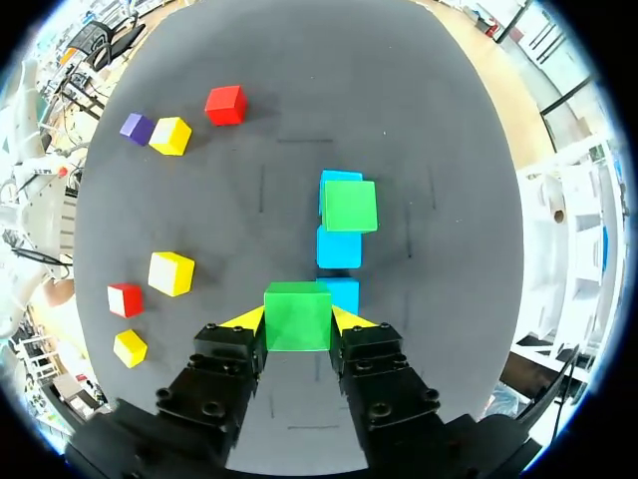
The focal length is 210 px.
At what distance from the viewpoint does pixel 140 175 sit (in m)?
0.182

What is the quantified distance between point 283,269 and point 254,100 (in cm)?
17.4

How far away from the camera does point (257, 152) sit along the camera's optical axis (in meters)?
0.181

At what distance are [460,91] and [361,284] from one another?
0.302 m

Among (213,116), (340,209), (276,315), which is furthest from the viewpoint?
(213,116)

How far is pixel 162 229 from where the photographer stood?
177 millimetres

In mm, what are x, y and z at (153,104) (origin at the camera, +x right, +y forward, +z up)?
(-208, 190, 175)

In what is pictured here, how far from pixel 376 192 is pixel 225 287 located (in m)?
0.157

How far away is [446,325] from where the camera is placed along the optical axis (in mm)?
167

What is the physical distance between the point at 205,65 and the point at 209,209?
0.211m

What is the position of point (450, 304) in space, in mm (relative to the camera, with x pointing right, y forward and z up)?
(147, 168, -73)

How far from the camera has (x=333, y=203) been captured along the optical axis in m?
0.117

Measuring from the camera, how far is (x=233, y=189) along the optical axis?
7.03 inches

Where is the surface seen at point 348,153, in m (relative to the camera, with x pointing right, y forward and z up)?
(0.039, 0.180, 0.072)

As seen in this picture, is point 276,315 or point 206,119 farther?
point 206,119

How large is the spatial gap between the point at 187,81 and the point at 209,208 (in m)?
0.190

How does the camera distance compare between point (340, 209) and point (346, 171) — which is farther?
point (346, 171)

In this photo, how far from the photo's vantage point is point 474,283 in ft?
0.555

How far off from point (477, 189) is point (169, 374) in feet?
1.352

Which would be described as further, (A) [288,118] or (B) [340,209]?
(A) [288,118]

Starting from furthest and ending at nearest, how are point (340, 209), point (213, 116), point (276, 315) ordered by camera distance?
point (213, 116), point (340, 209), point (276, 315)

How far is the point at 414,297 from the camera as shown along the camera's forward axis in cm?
17.0

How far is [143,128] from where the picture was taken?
0.167m
